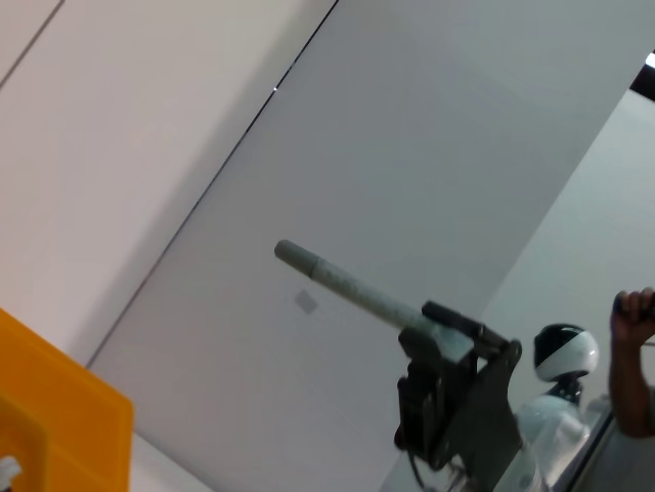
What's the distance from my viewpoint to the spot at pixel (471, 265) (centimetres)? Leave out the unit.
82.4
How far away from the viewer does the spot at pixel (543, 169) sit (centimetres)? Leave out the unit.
83.5
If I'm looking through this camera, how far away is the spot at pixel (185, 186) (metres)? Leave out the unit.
0.812
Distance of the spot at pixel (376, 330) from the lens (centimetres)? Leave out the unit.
82.3
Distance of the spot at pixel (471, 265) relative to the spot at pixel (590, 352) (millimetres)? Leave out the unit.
1432
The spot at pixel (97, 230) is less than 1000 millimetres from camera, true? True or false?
True.
